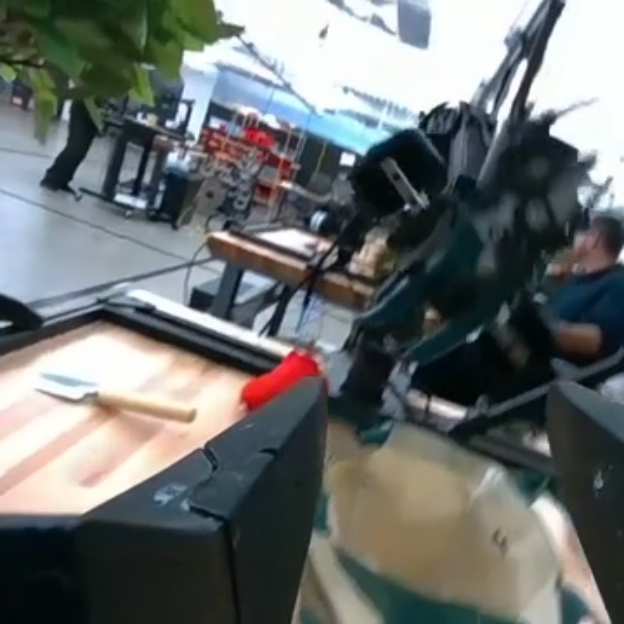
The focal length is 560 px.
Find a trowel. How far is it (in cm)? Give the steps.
Location: (68, 389)
Edge pixels: (39, 381), (194, 418)
Span in the image = √((194 − 39)² + (418 − 381)²) = 159 px
Actual span ≈ 16.0 cm
Depth = focal length × actual span / span in the image = 560 × 16.0 / 159 = 56.4 cm
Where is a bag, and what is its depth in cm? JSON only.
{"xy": [439, 552], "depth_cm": 35.0}
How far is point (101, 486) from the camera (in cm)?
44.2
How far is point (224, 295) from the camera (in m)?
1.947
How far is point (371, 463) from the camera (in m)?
0.361
